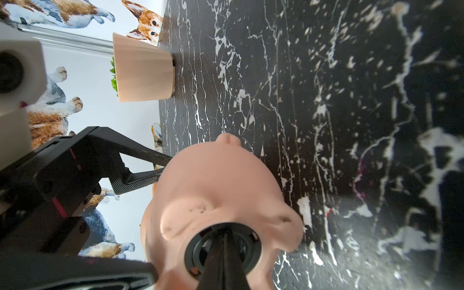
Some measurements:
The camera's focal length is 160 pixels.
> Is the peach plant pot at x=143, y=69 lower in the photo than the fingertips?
No
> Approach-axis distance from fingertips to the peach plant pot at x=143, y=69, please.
Approximately 31.3 centimeters
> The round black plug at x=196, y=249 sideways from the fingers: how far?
Left by 1.5 centimeters
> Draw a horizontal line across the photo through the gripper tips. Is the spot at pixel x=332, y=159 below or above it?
Above
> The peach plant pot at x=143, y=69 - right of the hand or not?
No
